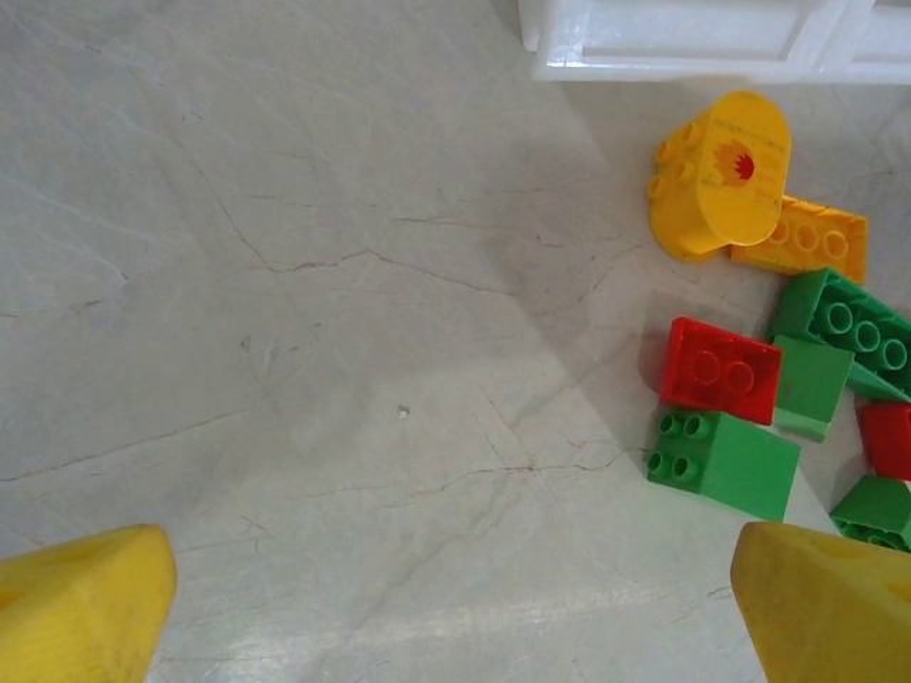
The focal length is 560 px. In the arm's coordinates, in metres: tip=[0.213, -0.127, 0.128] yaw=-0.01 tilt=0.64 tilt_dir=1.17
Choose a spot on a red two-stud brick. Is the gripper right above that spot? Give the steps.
Red two-stud brick: at (726, 370)
Spot straight below the gripper: (364, 481)
Error right in the picture ≈ 0.138 m
Error up in the picture ≈ 0.039 m
Picture right, in the arm's axes = (cos(yaw), sin(yaw)) = (cos(-0.01), sin(-0.01)) = (1.000, -0.010)
Picture up, in the arm's axes = (-sin(yaw), cos(yaw)) = (0.010, 1.000)
Move = error right × picture right + error up × picture up = 0.138 × (1.000, -0.010) + 0.039 × (0.010, 1.000) = (0.138, 0.038) m
Target = tip + move = (0.213, -0.127) + (0.138, 0.038) = (0.351, -0.089) m
Distance to move = √(0.138² + 0.038²) = 0.143 m
Lined up (within 0.02 m)? 0.143 ≥ 0.02, so no
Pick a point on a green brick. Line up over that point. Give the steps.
Green brick: at (814, 369)
Spot straight below the gripper: (364, 481)
Error right in the picture ≈ 0.174 m
Error up in the picture ≈ 0.040 m
Picture right, in the arm's axes = (cos(yaw), sin(yaw)) = (cos(-0.01), sin(-0.01)) = (1.000, -0.010)
Picture up, in the arm's axes = (-sin(yaw), cos(yaw)) = (0.010, 1.000)
Move = error right × picture right + error up × picture up = 0.174 × (1.000, -0.010) + 0.040 × (0.010, 1.000) = (0.174, 0.038) m
Target = tip + move = (0.213, -0.127) + (0.174, 0.038) = (0.387, -0.089) m
Distance to move = √(0.174² + 0.038²) = 0.178 m
Lined up before the move (within 0.02 m)? 0.178 ≥ 0.02, so no
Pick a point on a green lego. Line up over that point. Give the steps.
Green lego: at (716, 456)
Spot straight below the gripper: (364, 481)
Error right in the picture ≈ 0.122 m
Error up in the picture ≈ 0.007 m
Picture right, in the arm's axes = (cos(yaw), sin(yaw)) = (cos(-0.01), sin(-0.01)) = (1.000, -0.010)
Picture up, in the arm's axes = (-sin(yaw), cos(yaw)) = (0.010, 1.000)
Move = error right × picture right + error up × picture up = 0.122 × (1.000, -0.010) + 0.007 × (0.010, 1.000) = (0.122, 0.006) m
Target = tip + move = (0.213, -0.127) + (0.122, 0.006) = (0.335, -0.121) m
Distance to move = √(0.122² + 0.006²) = 0.122 m
Lined up before the move (within 0.02 m)? 0.122 ≥ 0.02, so no
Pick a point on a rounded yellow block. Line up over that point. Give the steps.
Rounded yellow block: at (716, 188)
Spot straight below the gripper: (364, 481)
Error right in the picture ≈ 0.127 m
Error up in the picture ≈ 0.107 m
Picture right, in the arm's axes = (cos(yaw), sin(yaw)) = (cos(-0.01), sin(-0.01)) = (1.000, -0.010)
Picture up, in the arm's axes = (-sin(yaw), cos(yaw)) = (0.010, 1.000)
Move = error right × picture right + error up × picture up = 0.127 × (1.000, -0.010) + 0.107 × (0.010, 1.000) = (0.128, 0.106) m
Target = tip + move = (0.213, -0.127) + (0.128, 0.106) = (0.341, -0.021) m
Distance to move = √(0.128² + 0.106²) = 0.166 m
Lined up before the move (within 0.02 m)? 0.166 ≥ 0.02, so no
